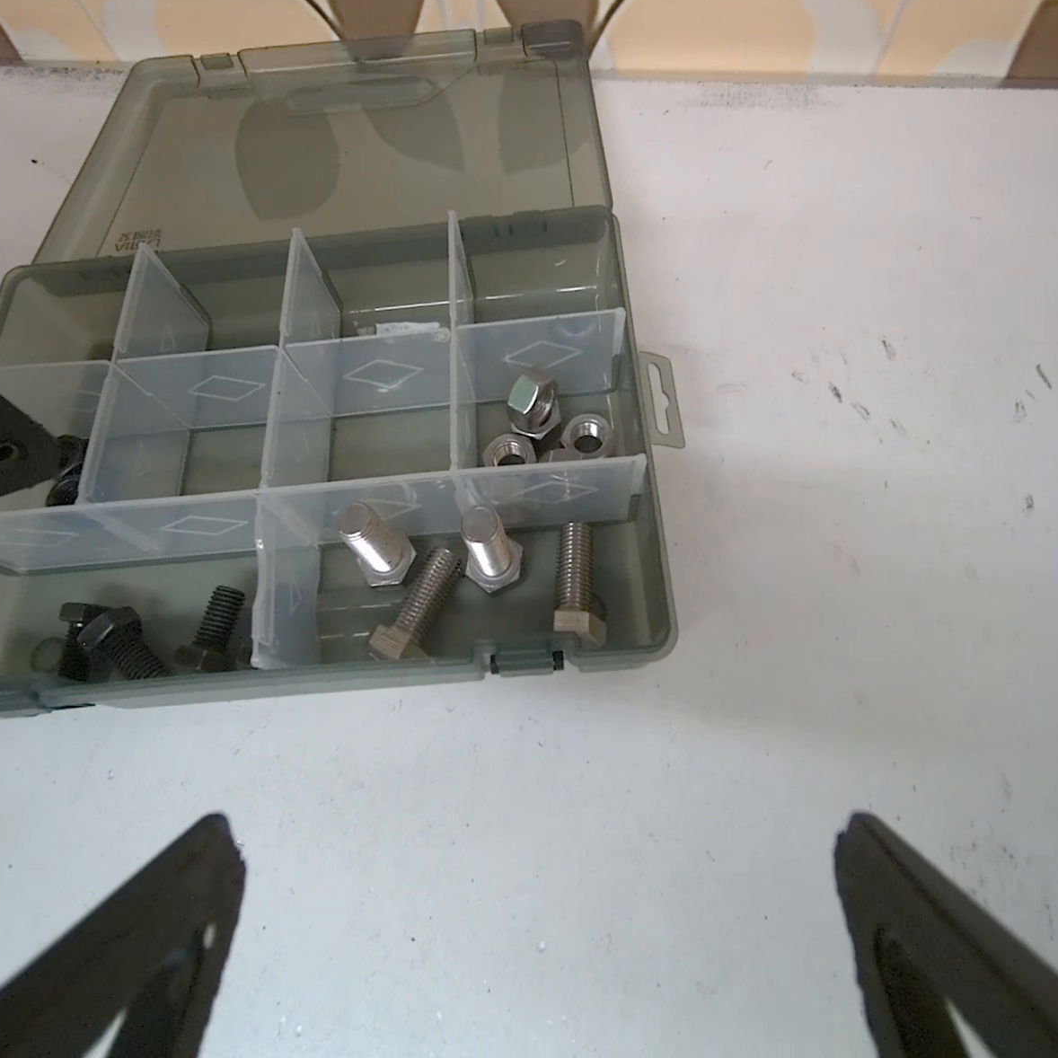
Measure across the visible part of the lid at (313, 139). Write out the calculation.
Physical size ~ 33.0 cm
Endpoints: (85, 161), (595, 113)
Size in pixels = sqrt((595 - 85)**2 + (161 - 113)**2) = 512 px
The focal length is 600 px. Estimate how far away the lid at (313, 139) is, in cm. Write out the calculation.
Depth = focal length * physical size / size in pixels = 600 * 33.0 / 512 = 38.7 cm
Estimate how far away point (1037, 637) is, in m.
0.245
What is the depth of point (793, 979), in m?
0.207
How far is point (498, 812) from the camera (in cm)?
23.3
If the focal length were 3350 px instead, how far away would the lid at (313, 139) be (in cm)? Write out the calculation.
Depth = focal length * physical size / size in pixels = 3350 * 33.0 / 512 = 215.9 cm
